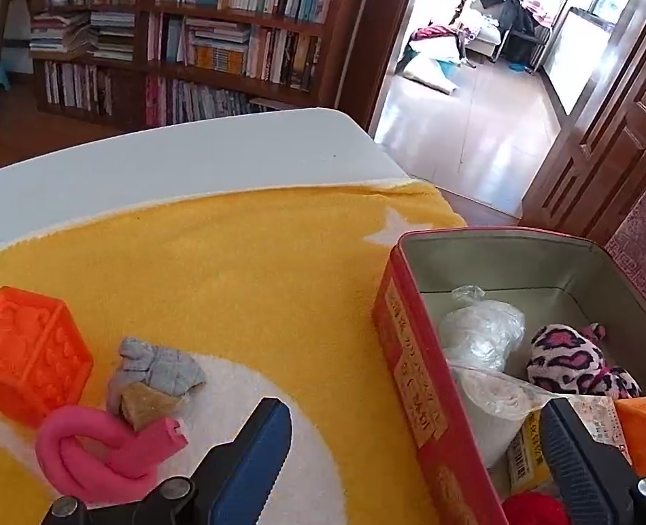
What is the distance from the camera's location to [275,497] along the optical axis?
0.579 ft

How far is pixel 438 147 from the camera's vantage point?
2.019m

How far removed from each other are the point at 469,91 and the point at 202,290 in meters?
3.088

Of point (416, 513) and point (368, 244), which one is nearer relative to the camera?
point (416, 513)

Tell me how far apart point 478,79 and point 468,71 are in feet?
0.549

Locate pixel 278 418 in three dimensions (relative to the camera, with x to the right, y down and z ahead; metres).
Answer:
(-0.013, 0.041, 0.105)

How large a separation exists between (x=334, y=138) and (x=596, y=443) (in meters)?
0.418

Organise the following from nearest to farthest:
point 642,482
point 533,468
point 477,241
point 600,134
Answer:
point 642,482, point 533,468, point 477,241, point 600,134

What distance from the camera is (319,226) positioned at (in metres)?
0.319

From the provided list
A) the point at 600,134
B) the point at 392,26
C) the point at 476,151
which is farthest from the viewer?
the point at 476,151

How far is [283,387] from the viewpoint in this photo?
22.2 cm

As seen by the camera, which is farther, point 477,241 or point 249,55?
point 249,55

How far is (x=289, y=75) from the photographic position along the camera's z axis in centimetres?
136.4

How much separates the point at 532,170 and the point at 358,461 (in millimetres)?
2283

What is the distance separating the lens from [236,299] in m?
0.264

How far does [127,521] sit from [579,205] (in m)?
1.337

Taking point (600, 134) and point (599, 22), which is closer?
point (600, 134)

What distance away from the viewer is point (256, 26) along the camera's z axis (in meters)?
1.275

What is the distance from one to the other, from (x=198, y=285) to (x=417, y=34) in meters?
3.099

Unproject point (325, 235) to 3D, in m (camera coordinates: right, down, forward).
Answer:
(0.002, -0.020, 0.314)

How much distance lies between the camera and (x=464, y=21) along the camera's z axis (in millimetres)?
3206

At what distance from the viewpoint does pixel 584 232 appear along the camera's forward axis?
1034 millimetres

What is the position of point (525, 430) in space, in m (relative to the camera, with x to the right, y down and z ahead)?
(0.096, 0.081, 0.173)
